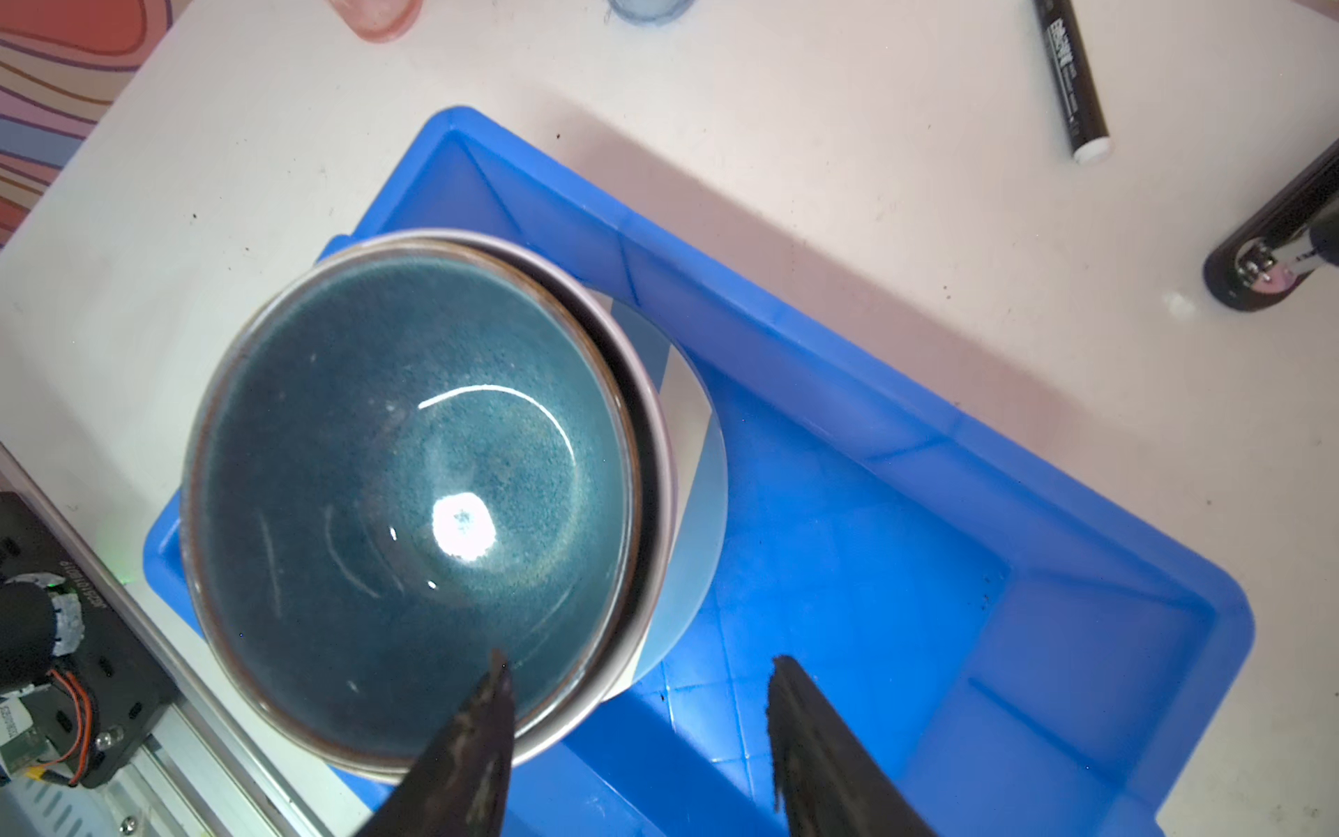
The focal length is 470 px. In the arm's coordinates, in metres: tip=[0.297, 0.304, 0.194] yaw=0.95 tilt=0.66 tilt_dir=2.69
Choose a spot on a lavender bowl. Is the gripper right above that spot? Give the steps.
Lavender bowl: pixel (661, 448)
Spot straight below the gripper: (653, 637)
Error right in the picture ≈ 0.004 m
Error up in the picture ≈ 0.048 m
Picture right, in the arm's axes = (cos(yaw), sin(yaw)) = (cos(0.95), sin(0.95)) = (0.582, 0.813)
Picture up, in the arm's axes = (-sin(yaw), cos(yaw)) = (-0.813, 0.582)
Move = error right · picture right + error up · picture up = 0.004 · (0.582, 0.813) + 0.048 · (-0.813, 0.582) = (-0.037, 0.031) m
Target = tip + move = (0.297, 0.304) + (-0.037, 0.031) = (0.260, 0.335) m
Length of the move = √((-0.037)² + 0.031²) = 0.048 m
Lined up (within 0.02 m)? 0.048 ≥ 0.02, so no
